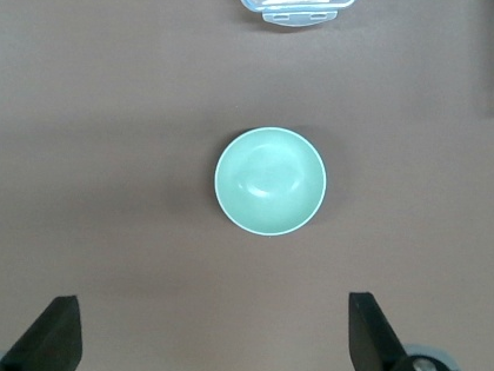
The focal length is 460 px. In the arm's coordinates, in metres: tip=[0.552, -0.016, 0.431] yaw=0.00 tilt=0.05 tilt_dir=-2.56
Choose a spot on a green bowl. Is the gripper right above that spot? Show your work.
Green bowl: at (269, 183)
Spot straight below the gripper: (248, 136)
Offset right in the picture ≈ 0.027 m
Offset up in the picture ≈ -0.065 m
Picture right, in the arm's axes = (cos(yaw), sin(yaw)) = (cos(0.00), sin(0.00)) = (1.000, 0.000)
Picture up, in the arm's axes = (-sin(yaw), cos(yaw)) = (0.000, 1.000)
Move = offset right × picture right + offset up × picture up = 0.027 × (1.000, 0.000) + (-0.065) × (0.000, 1.000) = (0.027, -0.065) m
New position = tip + move = (0.552, -0.016) + (0.027, -0.065) = (0.579, -0.081) m
Distance to move = √(0.027² + (-0.065)²) = 0.070 m
Lined up (within 0.02 m)? 0.070 ≥ 0.02, so no
